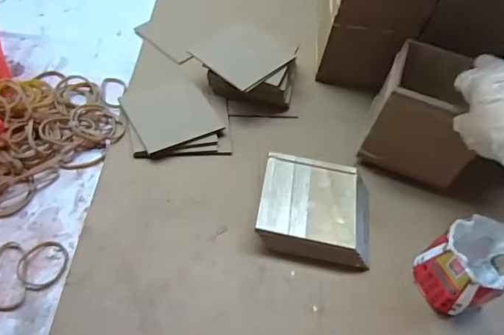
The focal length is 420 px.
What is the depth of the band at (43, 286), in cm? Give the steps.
Edge pixels: (16, 266), (67, 266)
Real size ≈ 5.3 cm
Size in pixels = 67 - 16 = 51 px
Distance = focal length * real size / size in pixels = 420 * 5.3 / 51 = 43.6 cm
